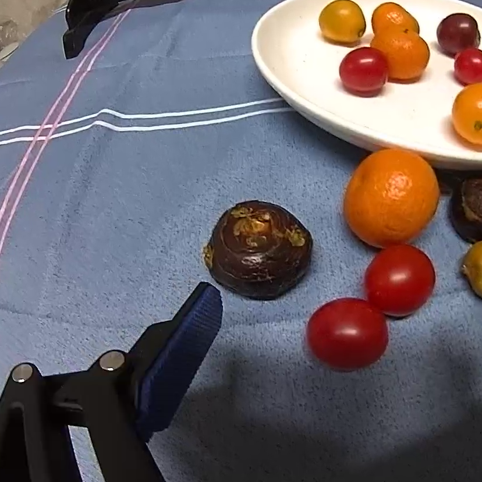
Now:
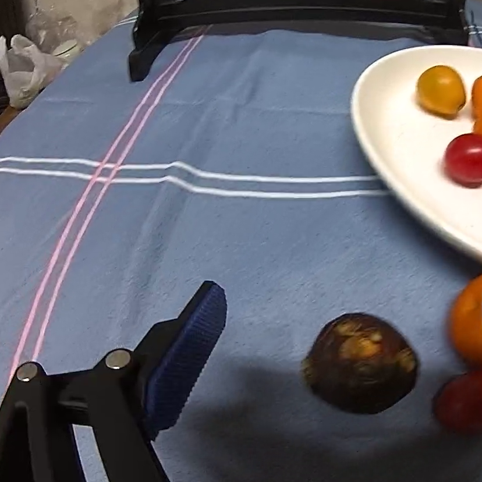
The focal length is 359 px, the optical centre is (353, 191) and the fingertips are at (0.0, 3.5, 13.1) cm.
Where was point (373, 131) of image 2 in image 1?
[274, 60]
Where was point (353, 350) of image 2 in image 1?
[243, 228]
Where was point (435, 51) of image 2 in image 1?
out of view
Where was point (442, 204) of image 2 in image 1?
[339, 110]
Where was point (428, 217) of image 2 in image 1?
[323, 120]
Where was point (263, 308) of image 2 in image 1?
[175, 213]
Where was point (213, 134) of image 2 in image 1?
[138, 85]
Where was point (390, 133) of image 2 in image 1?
[293, 61]
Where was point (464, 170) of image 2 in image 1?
[357, 80]
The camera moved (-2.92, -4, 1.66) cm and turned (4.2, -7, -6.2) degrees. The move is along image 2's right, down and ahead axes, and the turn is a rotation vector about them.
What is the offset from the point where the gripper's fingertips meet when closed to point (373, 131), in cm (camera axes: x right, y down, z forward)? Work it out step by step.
Match in image 1: (274, 60)
Lens distortion: too large to triangulate
Depth by eye ~ 22.3 cm
Right of the camera = (x - centre x) * depth / focal length = (373 - 353) * 22.3 / 359 = 1.2 cm
Down from the camera = (y - centre y) * depth / focal length = (131 - 191) * 22.3 / 359 = -3.7 cm
From the fingertips = (right, down, depth) - fingertips = (1.2, -3.7, 22.3) - (0.0, 3.5, 13.1) = (1.2, -7.2, 9.2) cm
Between the fingers? no
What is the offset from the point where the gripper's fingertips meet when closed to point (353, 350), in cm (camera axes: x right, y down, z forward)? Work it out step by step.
Match in image 1: (243, 228)
Lens distortion: too large to triangulate
Depth by eye ~ 13.0 cm
Right of the camera ~ 0.0 cm
Down from the camera ~ 6.2 cm
From the fingertips = (right, down, depth) - fingertips = (0.0, 6.2, 13.0) - (0.0, 3.5, 13.1) = (0.0, 2.7, -0.1) cm
Between the fingers? no
